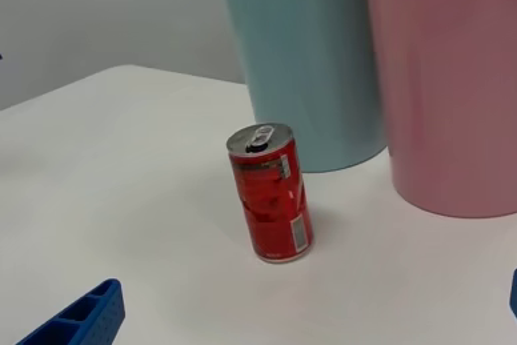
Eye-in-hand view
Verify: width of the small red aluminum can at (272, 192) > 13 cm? No.
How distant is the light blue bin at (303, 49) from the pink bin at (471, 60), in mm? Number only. 169
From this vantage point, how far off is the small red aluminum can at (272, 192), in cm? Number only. 39.3
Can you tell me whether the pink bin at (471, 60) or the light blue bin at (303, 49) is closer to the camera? pink bin
